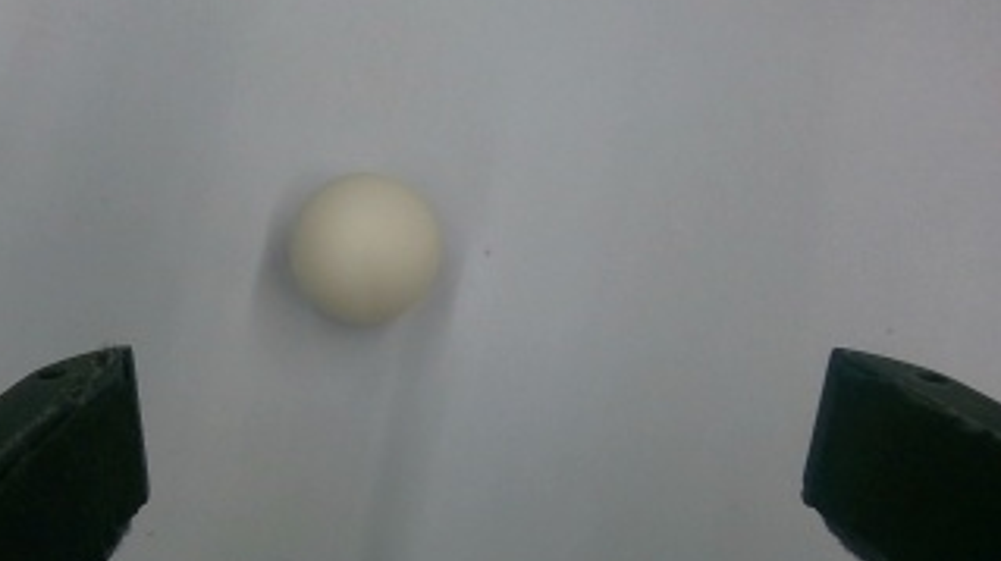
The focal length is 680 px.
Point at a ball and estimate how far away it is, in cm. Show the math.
Location: (365, 246)
Opposite edges: (287, 250), (444, 250)
Apparent size = 444 − 287 = 157 px
Physical size ≈ 4.1 cm
Distance = focal length × physical size ÷ apparent size = 680 × 4.1 ÷ 157 = 17.8 cm
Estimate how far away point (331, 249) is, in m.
0.169
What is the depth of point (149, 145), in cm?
20.9
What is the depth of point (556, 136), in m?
0.213
